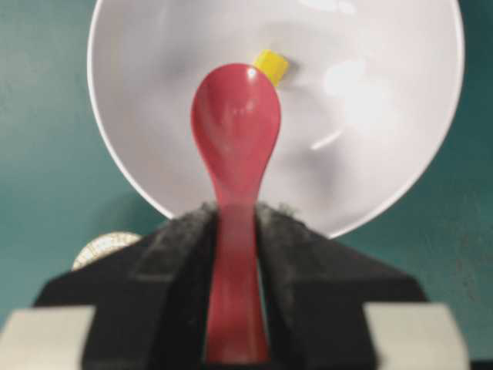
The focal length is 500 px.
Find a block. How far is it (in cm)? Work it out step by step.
Location: (271, 65)
Edges: (261, 53), (284, 76)
Apparent size = sqrt((284 - 261)^2 + (76 - 53)^2) = 33 px
Actual size ≈ 1.5 cm
Depth = focal length * actual size / apparent size = 500 * 1.5 / 33 = 22.7 cm
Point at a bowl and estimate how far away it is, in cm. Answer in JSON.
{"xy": [370, 116], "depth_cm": 23.1}
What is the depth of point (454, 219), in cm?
25.5
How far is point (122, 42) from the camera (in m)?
0.215
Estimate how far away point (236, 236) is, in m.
0.159
